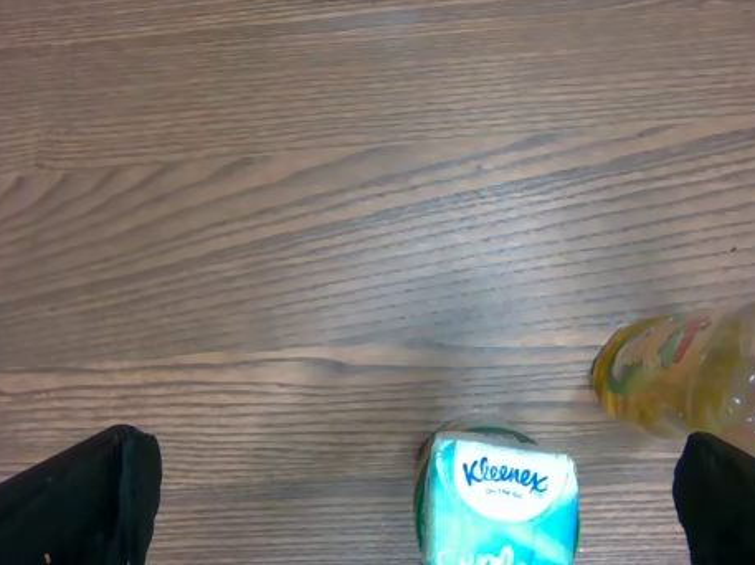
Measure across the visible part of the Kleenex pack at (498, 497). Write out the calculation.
Actual span ≈ 5.7 cm
Endpoints: (417, 497), (579, 497)
Span in pixels = 579 - 417 = 162 px
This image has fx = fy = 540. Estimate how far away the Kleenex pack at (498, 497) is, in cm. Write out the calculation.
Depth = focal length * actual span / span in pixels = 540 * 5.7 / 162 = 19.0 cm
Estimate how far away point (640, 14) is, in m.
0.339
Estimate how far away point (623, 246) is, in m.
0.312
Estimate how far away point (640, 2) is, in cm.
34.1
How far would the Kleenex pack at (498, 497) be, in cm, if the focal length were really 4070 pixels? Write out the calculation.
Depth = focal length * actual span / span in pixels = 4070 * 5.7 / 162 = 143.2 cm
